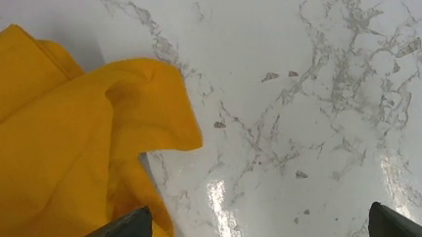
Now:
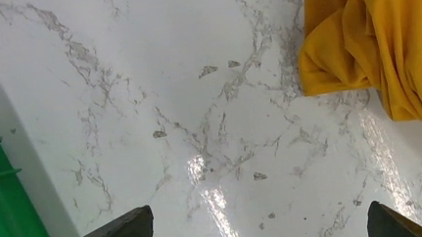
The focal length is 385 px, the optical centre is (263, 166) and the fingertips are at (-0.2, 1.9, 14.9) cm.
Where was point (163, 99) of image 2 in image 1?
[227, 95]
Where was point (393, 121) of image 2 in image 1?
out of view
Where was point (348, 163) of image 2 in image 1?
[381, 174]
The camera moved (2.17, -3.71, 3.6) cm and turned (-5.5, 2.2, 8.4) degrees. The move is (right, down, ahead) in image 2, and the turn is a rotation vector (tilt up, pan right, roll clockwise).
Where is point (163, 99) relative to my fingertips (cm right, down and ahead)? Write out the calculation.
In image 1: (227, 95)
Lens distortion: small
With the camera's turn undone = (227, 95) rotated by (5.5, -2.2, -8.4) degrees = (198, 63)
Disparity in y = 63 - 99 = -36 px
Pixels from centre = 63 - 166 = -103 px
Depth = (focal length * move down - pixels from centre * move ahead) / disparity = (385 * (-3.71) - (-103) * 3.6) / (-36) = (-1428.35 - (-370.8)) / (-36) = -1057.55 / (-36) = 29.4 cm
Right of the camera = (x - centre x) * depth / focal length = (163 - 263) * 29.4 / 385 = -7.6 cm
Down from the camera = (y - centre y) * depth / focal length = (99 - 166) * 29.4 / 385 = -5.1 cm
From the fingertips = (right, down, depth) - fingertips = (-7.6, -5.1, 29.4) - (-0.2, 1.9, 14.9) = (-7.4, -7.0, 14.5) cm
Would the fingertips close on that exact spot? no
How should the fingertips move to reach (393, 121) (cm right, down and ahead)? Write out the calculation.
In image 1: out of view, so can't triangulate
Depth ~ 30.7 cm
Right of the camera = (x - centre x) * depth / focal length = (393 - 263) * 30.7 / 385 = 10.4 cm
Down from the camera = (y - centre y) * depth / focal length = (121 - 166) * 30.7 / 385 = -3.6 cm
From the fingertips = (right, down, depth) - fingertips = (10.4, -3.6, 30.7) - (-0.2, 1.9, 14.9) = (10.6, -5.5, 15.8) cm
Would the fingertips close on that exact spot? no
